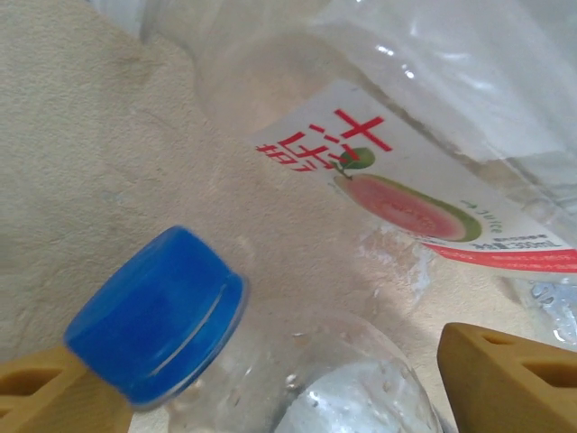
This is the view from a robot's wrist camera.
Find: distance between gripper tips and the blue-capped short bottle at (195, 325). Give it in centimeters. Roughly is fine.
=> Roughly 4 cm
